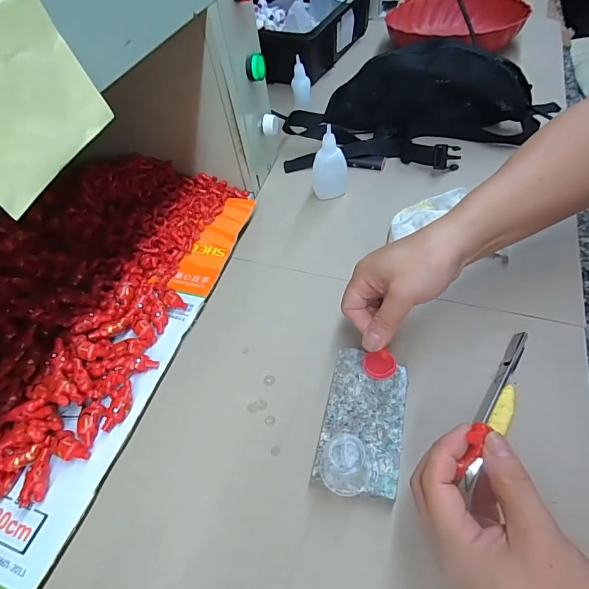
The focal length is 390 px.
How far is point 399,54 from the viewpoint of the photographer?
527 mm

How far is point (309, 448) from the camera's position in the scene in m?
0.31

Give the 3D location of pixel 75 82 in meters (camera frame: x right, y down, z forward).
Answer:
(-0.133, -0.129, 0.235)

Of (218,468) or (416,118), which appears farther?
(416,118)

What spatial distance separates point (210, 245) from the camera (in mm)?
452

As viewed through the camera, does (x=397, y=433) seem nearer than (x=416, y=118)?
Yes

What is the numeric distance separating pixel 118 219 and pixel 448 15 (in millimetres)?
820

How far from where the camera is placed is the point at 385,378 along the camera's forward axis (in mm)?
320

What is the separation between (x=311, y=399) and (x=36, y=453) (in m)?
0.23

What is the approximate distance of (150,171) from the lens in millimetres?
507

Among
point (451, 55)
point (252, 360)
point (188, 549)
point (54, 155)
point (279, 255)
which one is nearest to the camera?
point (54, 155)

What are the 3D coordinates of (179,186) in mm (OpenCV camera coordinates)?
(-152, -143, 510)

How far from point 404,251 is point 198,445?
22.9 centimetres

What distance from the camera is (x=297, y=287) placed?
0.42 metres

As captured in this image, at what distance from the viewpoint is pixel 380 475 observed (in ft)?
0.91

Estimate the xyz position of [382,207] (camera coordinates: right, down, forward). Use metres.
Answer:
(0.113, -0.112, 0.499)

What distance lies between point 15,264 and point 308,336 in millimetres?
328

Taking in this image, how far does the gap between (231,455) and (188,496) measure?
1.69 inches

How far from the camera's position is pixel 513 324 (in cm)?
36.5

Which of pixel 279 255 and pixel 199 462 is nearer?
pixel 199 462

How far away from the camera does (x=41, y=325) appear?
0.38m

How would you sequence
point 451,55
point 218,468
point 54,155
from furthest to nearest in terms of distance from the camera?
point 451,55 → point 218,468 → point 54,155
